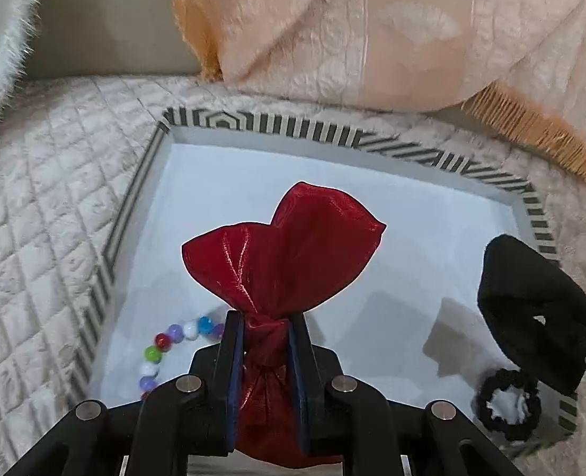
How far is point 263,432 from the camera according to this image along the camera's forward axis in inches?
3.86

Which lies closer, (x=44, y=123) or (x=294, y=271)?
(x=294, y=271)

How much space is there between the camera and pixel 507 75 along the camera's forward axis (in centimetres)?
24.7

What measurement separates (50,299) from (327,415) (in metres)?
0.202

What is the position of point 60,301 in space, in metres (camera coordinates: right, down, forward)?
(-0.154, 0.042, 0.176)

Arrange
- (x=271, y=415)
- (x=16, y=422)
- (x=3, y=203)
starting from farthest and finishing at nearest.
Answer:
(x=3, y=203)
(x=16, y=422)
(x=271, y=415)

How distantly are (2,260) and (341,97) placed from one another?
333mm

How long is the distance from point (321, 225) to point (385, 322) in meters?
0.111

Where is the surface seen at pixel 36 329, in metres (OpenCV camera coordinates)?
(-0.169, 0.060, 0.162)

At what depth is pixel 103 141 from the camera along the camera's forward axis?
248 millimetres

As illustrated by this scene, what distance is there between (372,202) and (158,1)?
0.981 feet

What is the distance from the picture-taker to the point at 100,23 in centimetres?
27.0

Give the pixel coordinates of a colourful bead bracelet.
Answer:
[167,355]

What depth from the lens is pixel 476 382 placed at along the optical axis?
0.186m

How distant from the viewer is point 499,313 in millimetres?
139

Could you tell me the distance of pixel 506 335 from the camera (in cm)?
14.3

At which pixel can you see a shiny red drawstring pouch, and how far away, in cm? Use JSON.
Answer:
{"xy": [289, 254], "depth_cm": 12.0}

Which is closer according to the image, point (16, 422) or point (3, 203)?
point (16, 422)

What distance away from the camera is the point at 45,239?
0.639 feet
